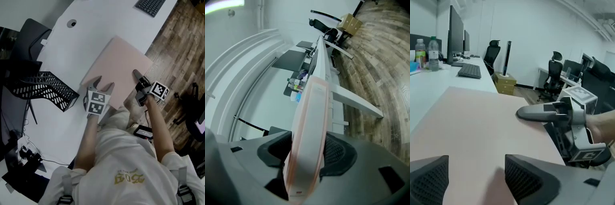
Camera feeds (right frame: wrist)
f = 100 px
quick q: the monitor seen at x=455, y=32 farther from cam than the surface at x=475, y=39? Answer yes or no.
No.
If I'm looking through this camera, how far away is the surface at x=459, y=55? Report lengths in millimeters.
1280 millimeters.
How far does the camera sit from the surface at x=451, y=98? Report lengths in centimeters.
14.7 centimeters.
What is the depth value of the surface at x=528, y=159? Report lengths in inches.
3.2 inches.
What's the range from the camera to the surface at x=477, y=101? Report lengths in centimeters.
16.7 centimeters.
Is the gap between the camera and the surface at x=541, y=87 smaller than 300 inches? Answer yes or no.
Yes.
